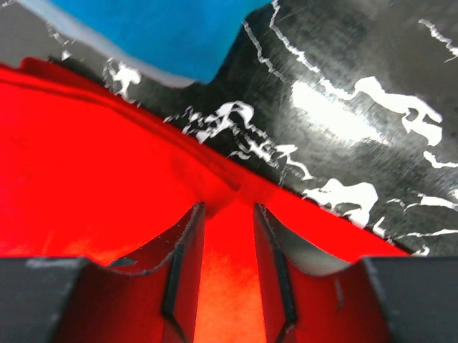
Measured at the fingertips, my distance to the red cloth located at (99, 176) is 2.9 in.
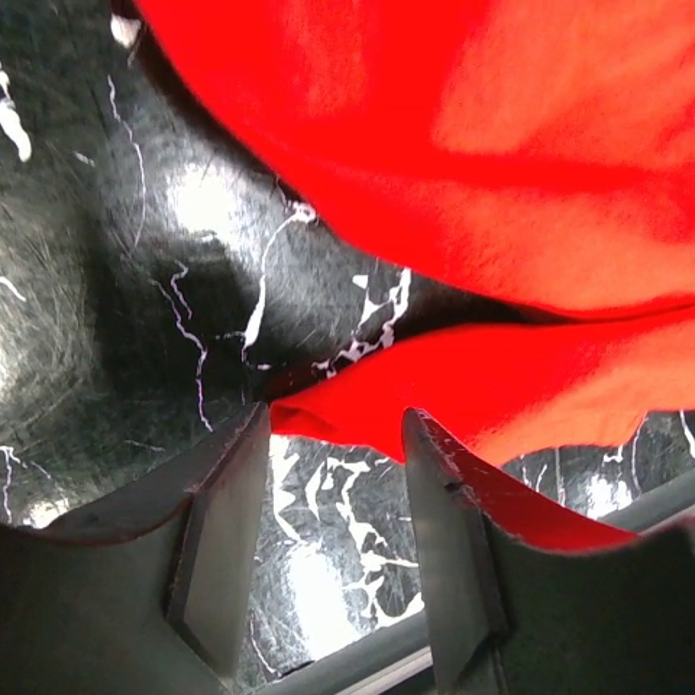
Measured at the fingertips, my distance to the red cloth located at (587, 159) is 3.9 in.
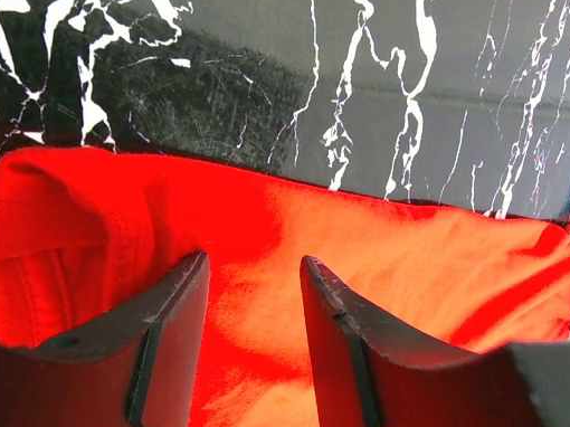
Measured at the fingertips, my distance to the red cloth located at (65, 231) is 2.4 in.
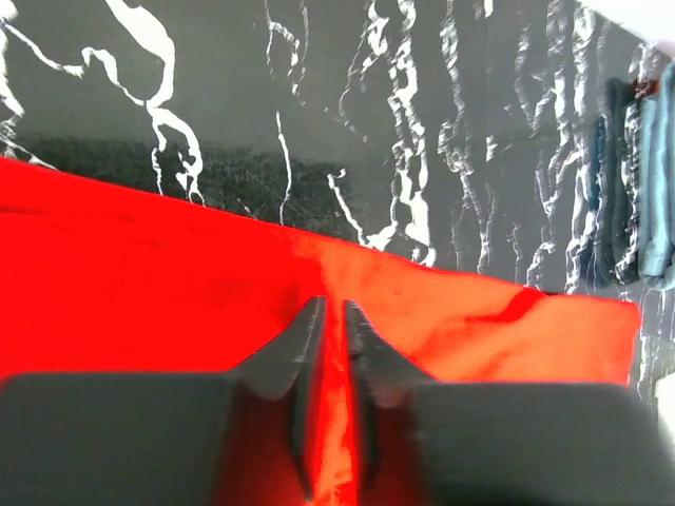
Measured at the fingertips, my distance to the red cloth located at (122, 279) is 3.1 in.
